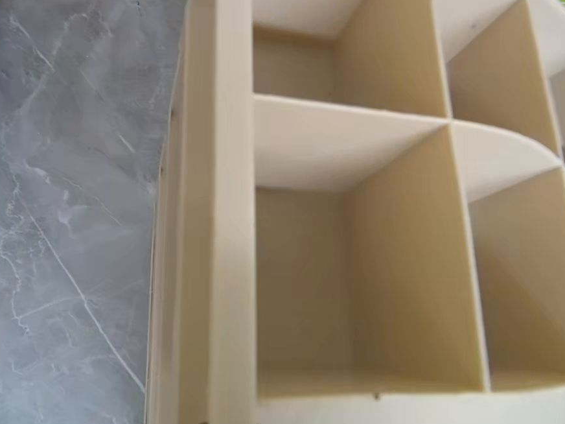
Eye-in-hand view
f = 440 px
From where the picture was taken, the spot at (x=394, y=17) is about 151 mm away.
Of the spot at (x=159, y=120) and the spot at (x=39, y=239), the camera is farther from the spot at (x=159, y=120).
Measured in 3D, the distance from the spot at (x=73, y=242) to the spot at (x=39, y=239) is 26 mm.
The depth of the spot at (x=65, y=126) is 351 mm.
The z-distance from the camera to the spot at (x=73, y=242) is 330 mm.
